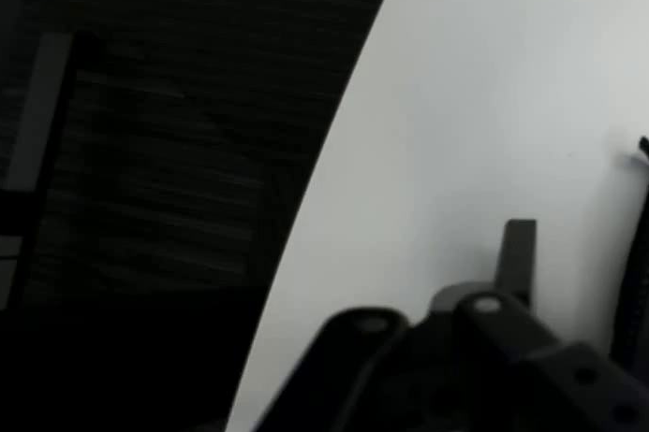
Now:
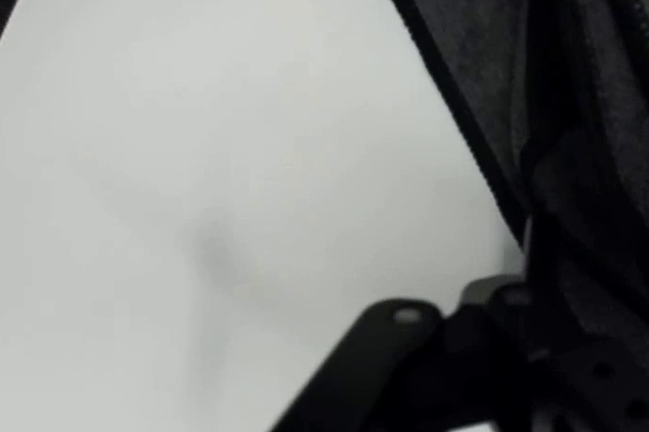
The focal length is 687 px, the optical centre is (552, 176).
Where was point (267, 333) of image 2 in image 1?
out of view
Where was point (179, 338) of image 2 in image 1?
out of view
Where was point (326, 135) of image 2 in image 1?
out of view
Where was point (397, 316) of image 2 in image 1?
on the gripper
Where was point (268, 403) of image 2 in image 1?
out of view
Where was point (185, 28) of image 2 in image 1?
out of view
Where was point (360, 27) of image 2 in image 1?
out of view
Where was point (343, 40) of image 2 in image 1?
out of view
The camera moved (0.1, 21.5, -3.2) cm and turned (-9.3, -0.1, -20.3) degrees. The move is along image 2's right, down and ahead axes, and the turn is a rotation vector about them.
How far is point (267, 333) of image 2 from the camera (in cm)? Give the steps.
Match in image 1: out of view, so can't triangulate
Depth by eye: about 23.9 cm
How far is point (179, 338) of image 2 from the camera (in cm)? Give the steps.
Match in image 1: out of view, so can't triangulate
Depth by eye: about 24.4 cm
